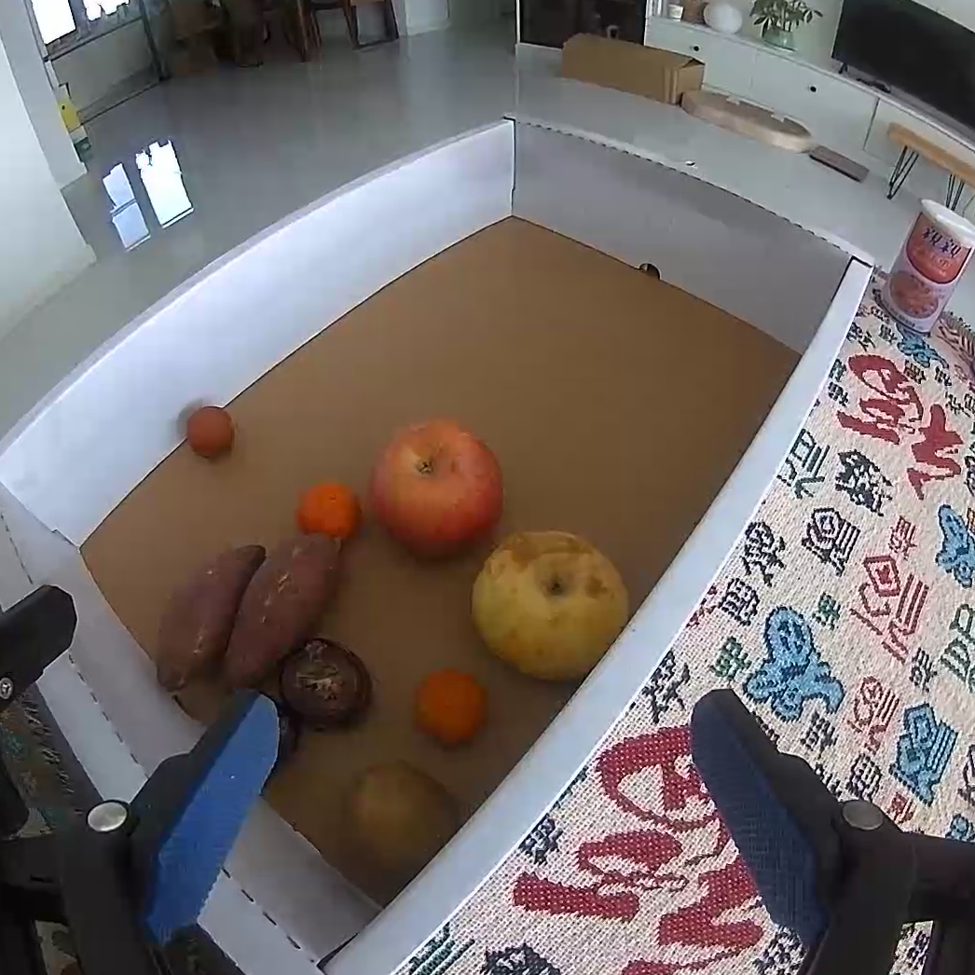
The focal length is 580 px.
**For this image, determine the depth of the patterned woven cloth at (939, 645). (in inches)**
10.2 in

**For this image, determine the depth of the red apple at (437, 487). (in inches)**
9.7 in

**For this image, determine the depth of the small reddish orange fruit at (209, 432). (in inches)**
12.0 in

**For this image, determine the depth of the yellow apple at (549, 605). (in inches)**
8.6 in

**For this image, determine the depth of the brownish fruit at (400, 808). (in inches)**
7.8 in

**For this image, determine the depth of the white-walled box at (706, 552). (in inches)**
7.3 in

